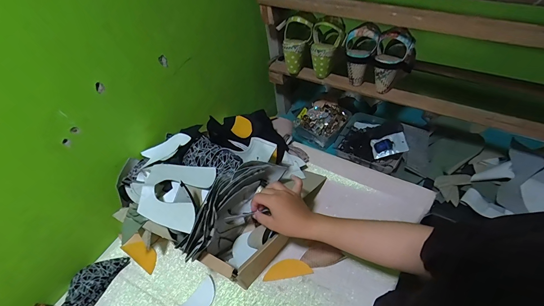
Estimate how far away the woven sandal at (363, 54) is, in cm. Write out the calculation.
Endpoints: (372, 22), (350, 83)
True span ≈ 16.4 cm
Span in pixels = sqrt((372 - 350)^2 + (83 - 22)^2) = 65 px
Focal length ≈ 290 px
Distance from the camera = focal length * true span / span in pixels = 290 * 16.4 / 65 = 73.2 cm
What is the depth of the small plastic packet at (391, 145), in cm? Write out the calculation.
Endpoints: (371, 150), (406, 141)
True span ≈ 10.8 cm
Span in pixels = sqrt((406 - 371)^2 + (150 - 141)^2) = 36 px
Distance from the camera = focal length * true span / span in pixels = 290 * 10.8 / 36 = 87.0 cm
